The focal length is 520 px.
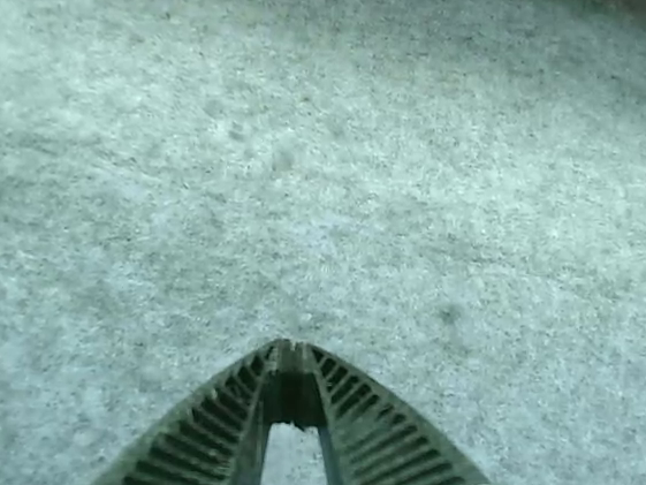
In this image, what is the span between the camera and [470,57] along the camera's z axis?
0.265m

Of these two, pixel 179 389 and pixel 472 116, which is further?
pixel 472 116

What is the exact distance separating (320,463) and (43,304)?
10.1 centimetres

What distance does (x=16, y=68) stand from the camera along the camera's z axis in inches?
7.94

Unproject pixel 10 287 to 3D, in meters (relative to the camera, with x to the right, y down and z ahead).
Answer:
(-0.098, 0.014, 0.166)

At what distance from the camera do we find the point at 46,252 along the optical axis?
0.173 metres

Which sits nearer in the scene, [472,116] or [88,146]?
[88,146]

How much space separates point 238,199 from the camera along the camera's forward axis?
199 millimetres

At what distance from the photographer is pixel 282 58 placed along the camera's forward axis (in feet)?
0.774

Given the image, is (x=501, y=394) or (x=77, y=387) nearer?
(x=77, y=387)

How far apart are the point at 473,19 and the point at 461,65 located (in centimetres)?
3.8

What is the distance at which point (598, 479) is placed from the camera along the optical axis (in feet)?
0.590

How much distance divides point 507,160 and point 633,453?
0.130 metres

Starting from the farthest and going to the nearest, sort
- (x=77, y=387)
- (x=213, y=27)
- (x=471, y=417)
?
(x=213, y=27) → (x=471, y=417) → (x=77, y=387)

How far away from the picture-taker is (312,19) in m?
0.251

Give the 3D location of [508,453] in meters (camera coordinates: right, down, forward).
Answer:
(0.064, 0.073, 0.177)

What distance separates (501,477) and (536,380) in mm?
39

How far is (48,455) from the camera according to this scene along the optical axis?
0.148m

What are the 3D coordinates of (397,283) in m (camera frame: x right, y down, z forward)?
(0.029, 0.016, 0.198)

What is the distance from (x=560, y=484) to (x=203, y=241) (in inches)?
5.93

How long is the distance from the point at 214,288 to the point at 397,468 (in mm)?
109

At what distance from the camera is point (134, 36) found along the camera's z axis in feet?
0.727

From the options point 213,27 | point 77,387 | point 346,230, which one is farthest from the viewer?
point 213,27
